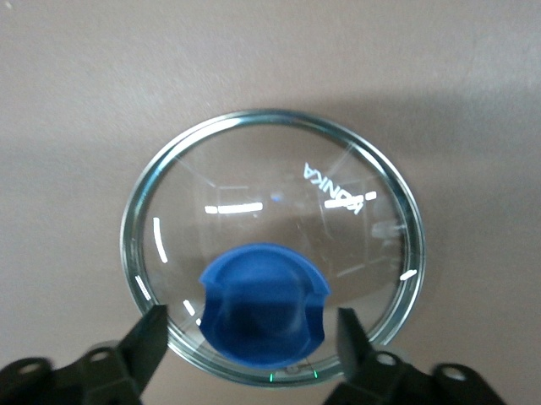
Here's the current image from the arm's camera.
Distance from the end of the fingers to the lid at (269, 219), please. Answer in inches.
Estimated at 2.4 inches.
